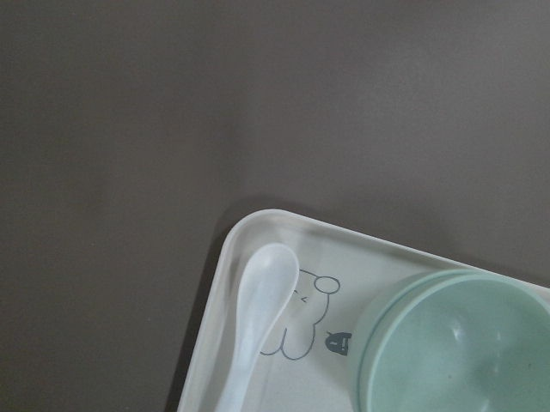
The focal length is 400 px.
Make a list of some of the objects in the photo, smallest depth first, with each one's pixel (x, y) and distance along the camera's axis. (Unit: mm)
- light green bowl: [373, 313]; 238 mm
- white spoon: [269, 278]; 261 mm
- light green bowl: [476, 342]; 275 mm
- white tray: [344, 269]; 286 mm

